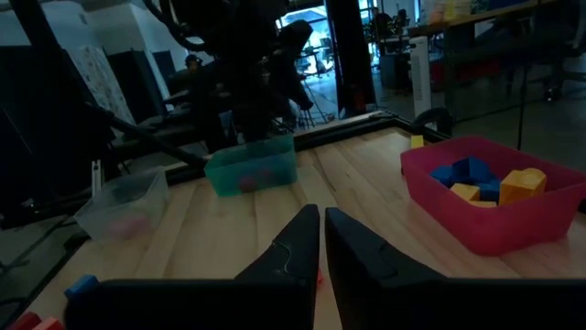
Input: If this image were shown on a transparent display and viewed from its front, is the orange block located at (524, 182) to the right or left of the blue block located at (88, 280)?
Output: right
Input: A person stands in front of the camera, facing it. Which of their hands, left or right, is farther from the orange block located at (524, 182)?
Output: right
